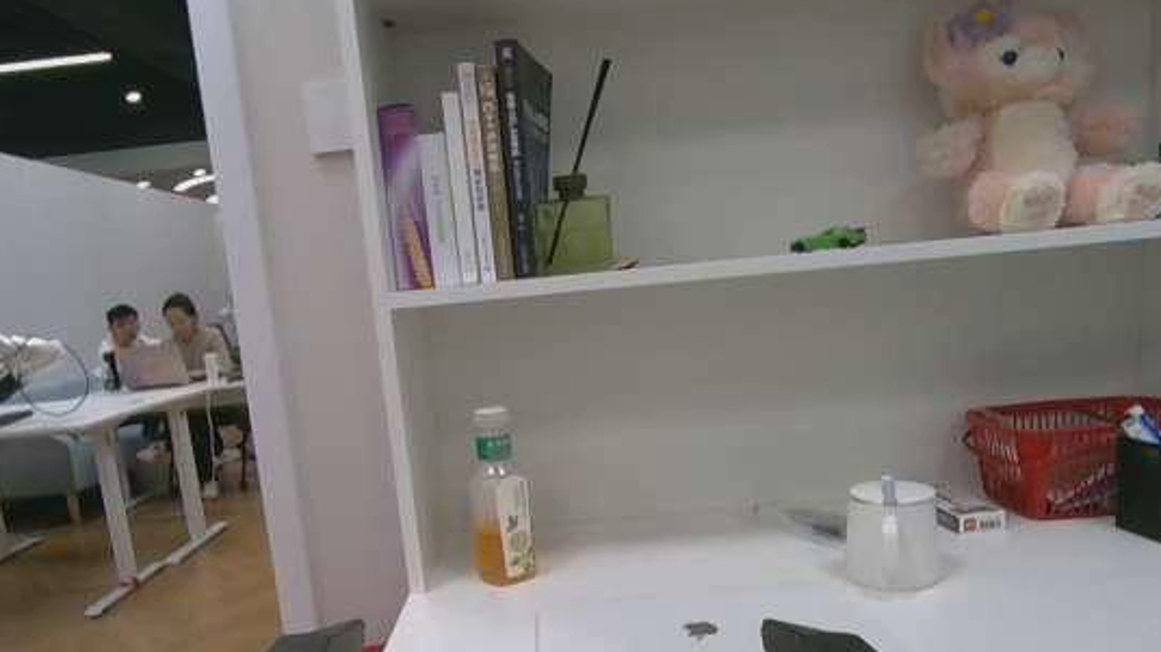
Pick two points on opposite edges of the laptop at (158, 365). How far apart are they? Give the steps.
Physical span ≈ 36.6 cm
Opposite edges: (121, 372), (183, 361)
Span in pixels = √((183 - 121)² + (372 - 361)²) = 63 px
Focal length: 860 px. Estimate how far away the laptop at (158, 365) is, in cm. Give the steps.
Distance = focal length · physical span / span in pixels = 860 · 36.6 / 63 = 499.6 cm
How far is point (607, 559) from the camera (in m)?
1.053
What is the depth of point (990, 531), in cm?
101.5
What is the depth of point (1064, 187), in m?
0.900
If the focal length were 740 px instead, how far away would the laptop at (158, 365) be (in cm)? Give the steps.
Distance = focal length · physical span / span in pixels = 740 · 36.6 / 63 = 429.9 cm
